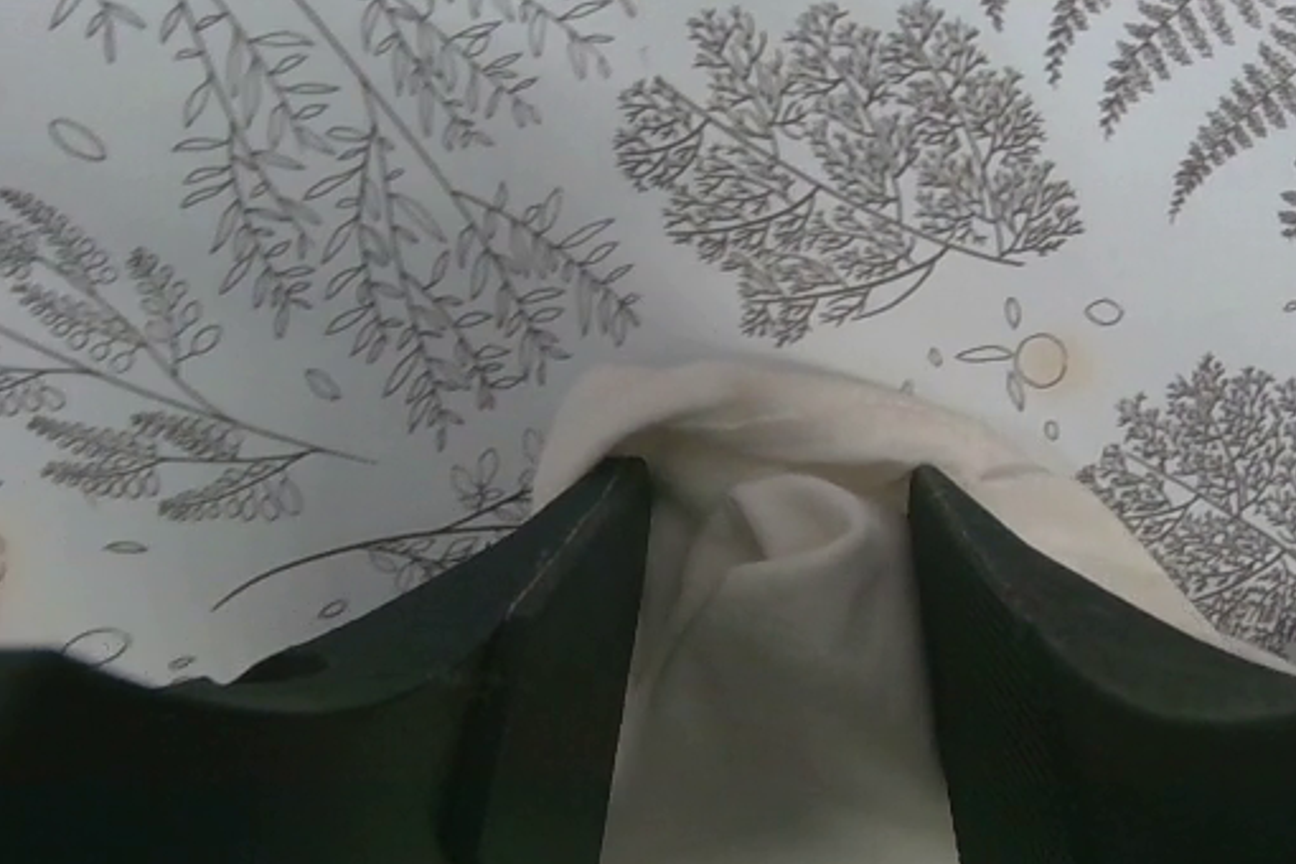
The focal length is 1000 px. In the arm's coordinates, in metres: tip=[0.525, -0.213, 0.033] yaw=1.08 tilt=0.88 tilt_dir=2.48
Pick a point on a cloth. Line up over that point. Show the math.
Cloth: at (778, 834)
Spot straight below the gripper: (758, 480)
Offset right in the image ≈ 0.003 m
Offset up in the image ≈ -0.057 m
Image right, in the arm's axes = (cos(yaw), sin(yaw)) = (cos(1.08), sin(1.08)) = (0.471, 0.882)
Image up, in the arm's axes = (-sin(yaw), cos(yaw)) = (-0.882, 0.471)
Move = offset right × image right + offset up × image up = 0.003 × (0.471, 0.882) + (-0.057) × (-0.882, 0.471) = (0.052, -0.024) m
New position = tip + move = (0.525, -0.213) + (0.052, -0.024) = (0.577, -0.237) m
Length of the move = √(0.052² + (-0.024)²) = 0.057 m
Lined up already (within 0.02 m)? 0.057 ≥ 0.02, so no
